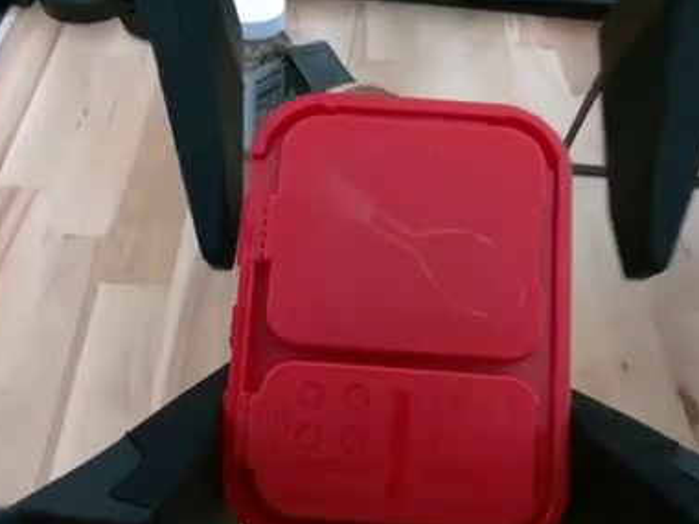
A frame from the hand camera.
<question>Guess how far the point at (694, 216) is from the lens. I need it in inches. No need to be exact. Write numbers in words.</question>
<answer>eighteen inches</answer>
<question>Guess how far the point at (225, 521) is from the lens. I need it in inches. No need to be exact. Write numbers in words.</question>
<answer>three inches</answer>
<question>Guess how far the point at (34, 56) is from the lens. I need it in inches. No need to be exact. Write numbers in words.</question>
<answer>nineteen inches</answer>
<question>Guess how far the point at (214, 39) is from the lens. I need it in inches. No need to be exact. Write numbers in words.</question>
<answer>four inches</answer>
<question>Guess how far the point at (324, 234) is from the lens. I need it in inches. No need to be exact. Write numbers in words.</question>
<answer>three inches</answer>
<question>Guess how far the point at (541, 188) is from the lens. I need it in inches. No need to be exact. Write numbers in words.</question>
<answer>three inches</answer>
<question>Can you tell how far the point at (469, 114) is from the camera in inches? No need to be exact. Write numbers in words.</question>
<answer>four inches</answer>
